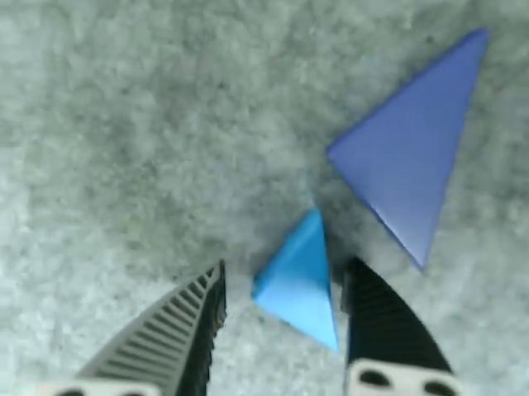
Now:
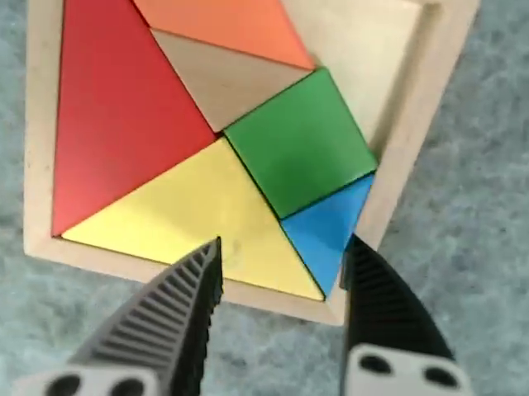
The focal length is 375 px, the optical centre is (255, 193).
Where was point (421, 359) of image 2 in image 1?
on the gripper
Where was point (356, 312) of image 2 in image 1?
on the gripper
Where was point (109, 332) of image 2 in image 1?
on the gripper
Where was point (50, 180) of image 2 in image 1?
out of view
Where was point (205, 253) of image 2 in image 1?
on the gripper
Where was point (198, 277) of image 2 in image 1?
on the gripper
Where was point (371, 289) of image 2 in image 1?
on the gripper
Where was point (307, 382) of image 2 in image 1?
out of view
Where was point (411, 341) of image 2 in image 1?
on the gripper
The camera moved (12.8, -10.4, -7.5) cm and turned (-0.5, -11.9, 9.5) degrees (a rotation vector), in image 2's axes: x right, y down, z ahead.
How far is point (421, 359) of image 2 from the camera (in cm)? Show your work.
Match in image 1: it moves with the camera, so can't triangulate
Depth by eye ≈ 7.4 cm
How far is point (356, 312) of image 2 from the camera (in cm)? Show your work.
Match in image 1: it moves with the camera, so can't triangulate
Depth by eye ≈ 9.0 cm
